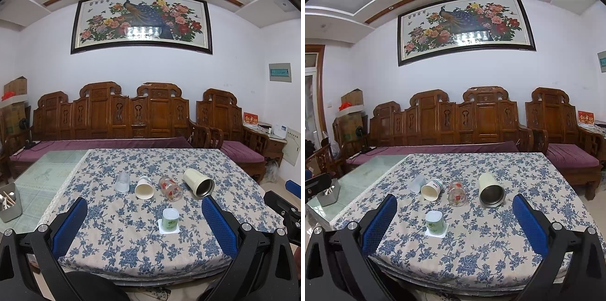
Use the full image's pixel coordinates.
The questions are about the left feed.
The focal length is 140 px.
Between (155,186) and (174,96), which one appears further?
(174,96)

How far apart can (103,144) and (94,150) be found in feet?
1.429

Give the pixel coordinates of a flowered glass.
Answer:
(170, 188)

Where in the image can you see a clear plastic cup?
(122,182)

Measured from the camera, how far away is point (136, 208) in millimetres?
468

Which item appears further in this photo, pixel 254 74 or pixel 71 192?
pixel 254 74

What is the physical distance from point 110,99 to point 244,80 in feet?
6.088

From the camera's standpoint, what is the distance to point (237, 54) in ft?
4.607

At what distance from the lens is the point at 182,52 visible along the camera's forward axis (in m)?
1.425

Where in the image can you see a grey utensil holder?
(9, 204)

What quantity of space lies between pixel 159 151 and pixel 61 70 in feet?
5.556

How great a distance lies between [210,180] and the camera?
0.523 meters

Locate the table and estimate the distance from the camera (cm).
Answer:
[135,254], 29.9 cm

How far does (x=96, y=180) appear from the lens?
2.024 feet

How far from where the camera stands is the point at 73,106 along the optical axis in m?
1.531

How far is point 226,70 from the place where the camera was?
149.6 centimetres

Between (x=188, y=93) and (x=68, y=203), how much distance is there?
166.3 cm

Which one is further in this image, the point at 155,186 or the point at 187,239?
the point at 155,186

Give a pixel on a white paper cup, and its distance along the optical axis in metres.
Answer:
(143, 190), 0.512 metres

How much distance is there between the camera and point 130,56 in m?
1.429

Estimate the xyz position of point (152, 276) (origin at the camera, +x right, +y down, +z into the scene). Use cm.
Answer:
(1.1, 33.3, 26.6)

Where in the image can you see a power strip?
[157,293]

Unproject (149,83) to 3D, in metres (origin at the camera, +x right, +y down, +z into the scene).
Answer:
(-0.002, -0.779, 1.536)
